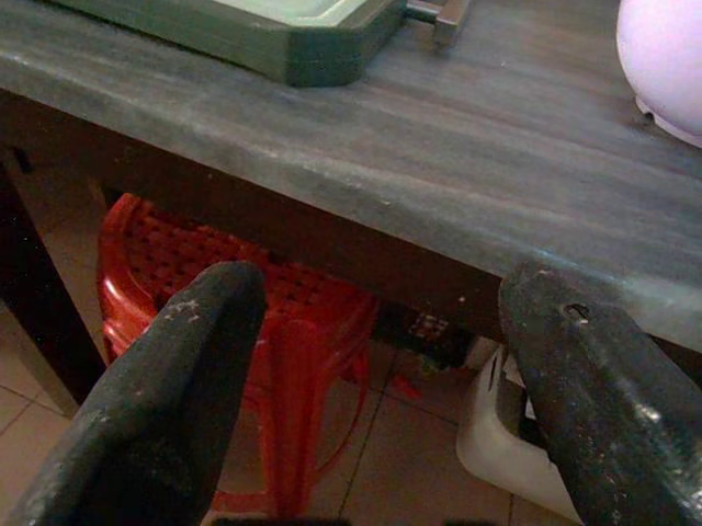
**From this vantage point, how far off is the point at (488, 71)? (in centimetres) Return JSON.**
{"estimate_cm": 22}

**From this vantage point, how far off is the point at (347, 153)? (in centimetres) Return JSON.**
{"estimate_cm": 15}

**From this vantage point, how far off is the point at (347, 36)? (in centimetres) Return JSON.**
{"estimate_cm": 17}

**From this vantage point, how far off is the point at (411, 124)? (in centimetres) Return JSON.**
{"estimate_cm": 17}

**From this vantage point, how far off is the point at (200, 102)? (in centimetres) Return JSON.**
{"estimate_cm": 16}

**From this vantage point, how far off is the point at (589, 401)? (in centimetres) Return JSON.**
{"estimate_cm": 7}

